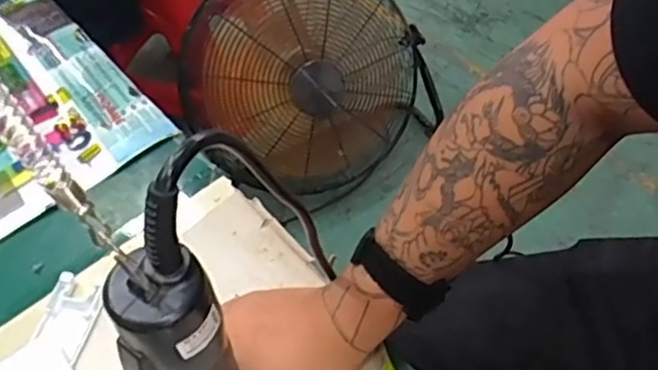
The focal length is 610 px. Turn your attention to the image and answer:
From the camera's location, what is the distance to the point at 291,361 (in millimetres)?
400

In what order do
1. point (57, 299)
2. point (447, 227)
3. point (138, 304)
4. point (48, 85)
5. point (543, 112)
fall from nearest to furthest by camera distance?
point (138, 304), point (543, 112), point (447, 227), point (57, 299), point (48, 85)

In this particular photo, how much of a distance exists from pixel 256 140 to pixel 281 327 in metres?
0.958

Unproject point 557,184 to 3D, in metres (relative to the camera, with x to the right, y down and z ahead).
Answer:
(0.142, 0.000, 0.362)

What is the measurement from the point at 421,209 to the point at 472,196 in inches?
1.36

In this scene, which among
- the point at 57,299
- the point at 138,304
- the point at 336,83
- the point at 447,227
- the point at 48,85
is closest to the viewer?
the point at 138,304

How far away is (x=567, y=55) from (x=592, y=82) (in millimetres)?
21

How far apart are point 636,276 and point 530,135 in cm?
23.5

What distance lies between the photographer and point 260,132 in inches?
52.55

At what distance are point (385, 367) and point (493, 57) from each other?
1548mm

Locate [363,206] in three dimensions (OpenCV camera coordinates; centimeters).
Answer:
(8.9, 5.2, 152.3)

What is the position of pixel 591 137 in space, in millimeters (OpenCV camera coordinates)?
(154, -28, 339)

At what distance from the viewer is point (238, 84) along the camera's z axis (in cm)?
126.6

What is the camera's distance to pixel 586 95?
31.6 cm

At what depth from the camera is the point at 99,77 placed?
0.693m

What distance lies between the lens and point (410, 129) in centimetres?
157.3

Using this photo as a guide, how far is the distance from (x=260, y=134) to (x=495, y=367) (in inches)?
34.16

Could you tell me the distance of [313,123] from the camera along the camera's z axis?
133.9 cm

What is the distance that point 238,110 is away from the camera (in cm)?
130.4

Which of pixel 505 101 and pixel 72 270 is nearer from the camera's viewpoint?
pixel 505 101

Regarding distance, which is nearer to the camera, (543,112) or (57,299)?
(543,112)

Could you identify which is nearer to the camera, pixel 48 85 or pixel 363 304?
pixel 363 304

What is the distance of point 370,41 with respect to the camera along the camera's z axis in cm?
136.0
